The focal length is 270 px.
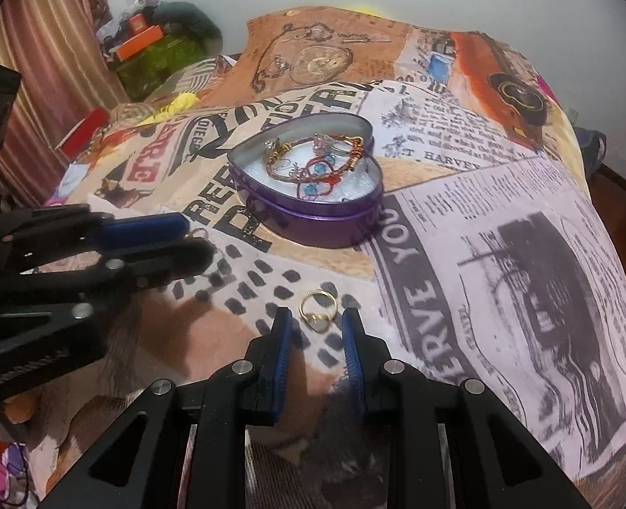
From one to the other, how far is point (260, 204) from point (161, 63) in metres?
1.55

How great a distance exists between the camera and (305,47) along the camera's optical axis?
1.403 ft

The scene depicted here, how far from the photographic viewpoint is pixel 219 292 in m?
0.13

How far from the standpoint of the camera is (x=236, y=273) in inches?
5.54

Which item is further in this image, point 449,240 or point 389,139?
point 389,139

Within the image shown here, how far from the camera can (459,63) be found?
0.41 m

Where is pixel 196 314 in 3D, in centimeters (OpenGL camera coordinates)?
(-5.8, -3.0, -12.3)

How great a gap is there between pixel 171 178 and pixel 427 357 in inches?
9.40

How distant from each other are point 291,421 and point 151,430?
2.23 inches

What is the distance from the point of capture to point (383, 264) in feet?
0.45

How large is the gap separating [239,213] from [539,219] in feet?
0.69

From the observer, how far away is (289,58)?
431mm

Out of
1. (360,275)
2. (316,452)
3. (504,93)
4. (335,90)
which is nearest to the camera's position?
(316,452)

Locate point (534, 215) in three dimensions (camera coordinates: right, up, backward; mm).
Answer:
(155, 27, -137)

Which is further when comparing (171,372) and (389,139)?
(389,139)

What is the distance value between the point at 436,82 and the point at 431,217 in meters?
0.32

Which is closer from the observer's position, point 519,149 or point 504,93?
point 519,149

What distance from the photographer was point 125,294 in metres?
0.08

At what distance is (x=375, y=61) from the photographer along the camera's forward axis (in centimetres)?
36.4

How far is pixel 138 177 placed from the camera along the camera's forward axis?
230 mm

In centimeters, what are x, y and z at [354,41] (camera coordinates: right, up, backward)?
(8.5, 43.5, -41.1)

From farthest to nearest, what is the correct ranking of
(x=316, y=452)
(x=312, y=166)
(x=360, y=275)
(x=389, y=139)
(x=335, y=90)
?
(x=335, y=90)
(x=389, y=139)
(x=312, y=166)
(x=360, y=275)
(x=316, y=452)

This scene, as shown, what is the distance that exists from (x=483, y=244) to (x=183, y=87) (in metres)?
1.10
